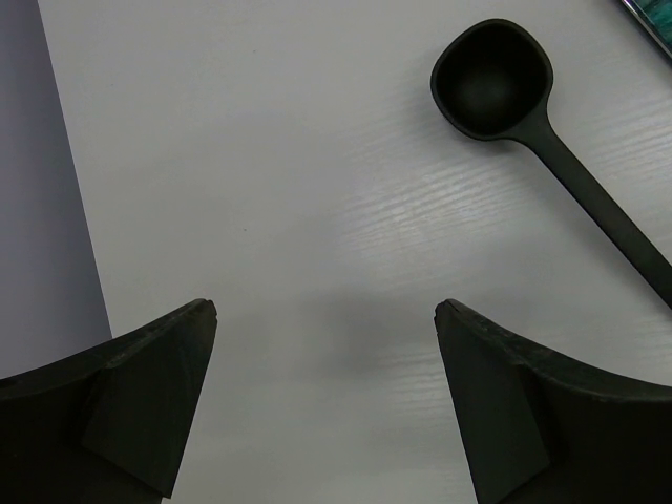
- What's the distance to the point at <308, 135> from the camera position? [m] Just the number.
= 0.230
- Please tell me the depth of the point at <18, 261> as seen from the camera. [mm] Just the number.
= 272
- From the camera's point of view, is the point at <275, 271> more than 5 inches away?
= yes
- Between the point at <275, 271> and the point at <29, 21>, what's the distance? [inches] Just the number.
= 11.0
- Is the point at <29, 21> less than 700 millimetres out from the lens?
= yes
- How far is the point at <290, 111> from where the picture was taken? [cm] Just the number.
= 23.3
